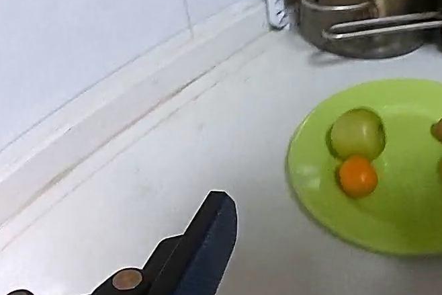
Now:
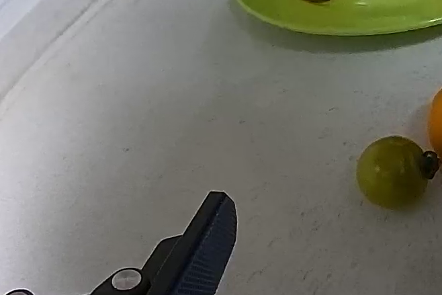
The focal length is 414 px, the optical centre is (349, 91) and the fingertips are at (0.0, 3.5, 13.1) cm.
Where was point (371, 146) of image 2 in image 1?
out of view
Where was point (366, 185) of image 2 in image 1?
out of view
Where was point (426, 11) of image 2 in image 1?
[435, 237]
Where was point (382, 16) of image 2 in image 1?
[399, 232]
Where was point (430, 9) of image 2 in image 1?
[438, 236]
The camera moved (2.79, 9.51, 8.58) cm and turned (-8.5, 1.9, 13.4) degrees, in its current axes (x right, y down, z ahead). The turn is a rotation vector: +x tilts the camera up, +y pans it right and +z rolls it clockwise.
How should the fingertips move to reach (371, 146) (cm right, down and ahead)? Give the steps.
Match in image 1: out of view, so can't triangulate
Estimated depth ~ 16.0 cm
Right of the camera = (x - centre x) * depth / focal length = (371 - 349) * 16.0 / 414 = 0.9 cm
Down from the camera = (y - centre y) * depth / focal length = (146 - 91) * 16.0 / 414 = 2.1 cm
Offset = (right, down, depth) - fingertips = (0.9, 2.1, 16.0) - (0.0, 3.5, 13.1) = (0.9, -1.4, 2.9) cm
Between the fingers? no
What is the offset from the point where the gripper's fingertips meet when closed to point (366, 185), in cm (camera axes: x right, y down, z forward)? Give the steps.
Match in image 1: out of view, so can't triangulate
Estimated depth ~ 15.4 cm
Right of the camera = (x - centre x) * depth / focal length = (366 - 349) * 15.4 / 414 = 0.6 cm
Down from the camera = (y - centre y) * depth / focal length = (185 - 91) * 15.4 / 414 = 3.5 cm
Offset = (right, down, depth) - fingertips = (0.6, 3.5, 15.4) - (0.0, 3.5, 13.1) = (0.6, 0.0, 2.3) cm
Between the fingers? no
